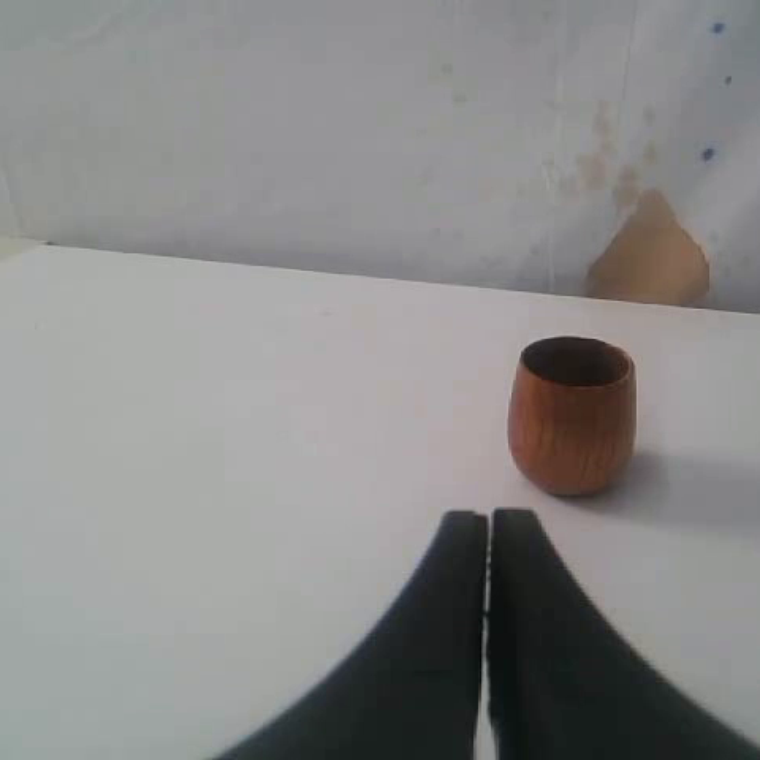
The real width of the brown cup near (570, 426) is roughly 0.072 meters.
